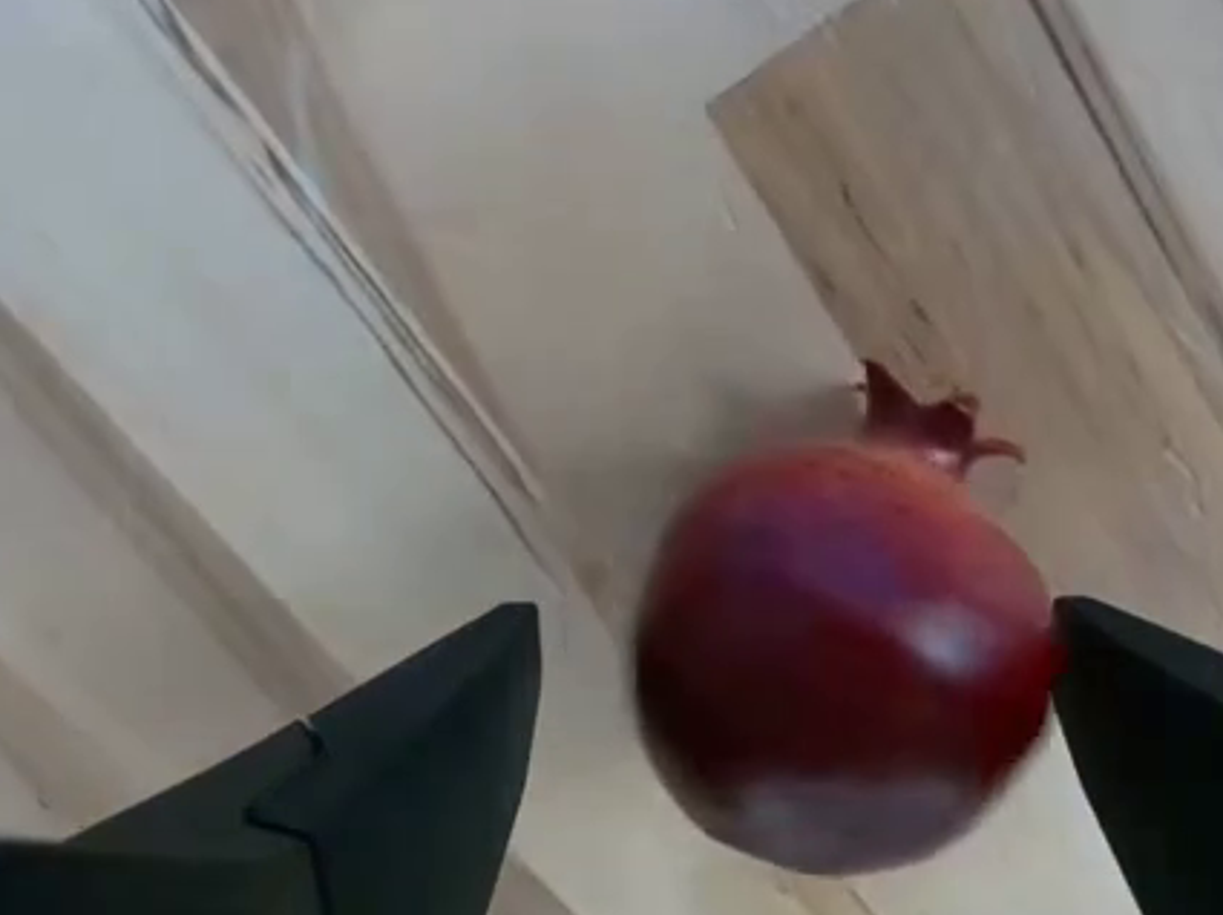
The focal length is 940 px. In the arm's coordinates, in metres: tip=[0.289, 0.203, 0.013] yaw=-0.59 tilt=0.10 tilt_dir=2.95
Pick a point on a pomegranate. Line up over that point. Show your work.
Pomegranate: pixel (850, 654)
Spot straight below the gripper: (813, 631)
Gap right in the image ≈ 0.003 m
Gap up in the image ≈ 0.008 m (measured in the arm's xy plane; from this camera angle, the point appears below the landing spot)
Image right, in the arm's axes = (cos(yaw), sin(yaw)) = (cos(-0.59), sin(-0.59)) = (0.831, -0.556)
Image up, in the arm's axes = (-sin(yaw), cos(yaw)) = (0.556, 0.831)
Move = gap right × image right + gap up × image up = 0.003 × (0.831, -0.556) + 0.008 × (0.556, 0.831) = (0.007, 0.005) m
Target = tip + move = (0.289, 0.203) + (0.007, 0.005) = (0.296, 0.208) m
Length of the move = √(0.007² + 0.005²) = 0.009 m
Already lined up (within 0.02 m)? 0.009 < 0.02, so yes
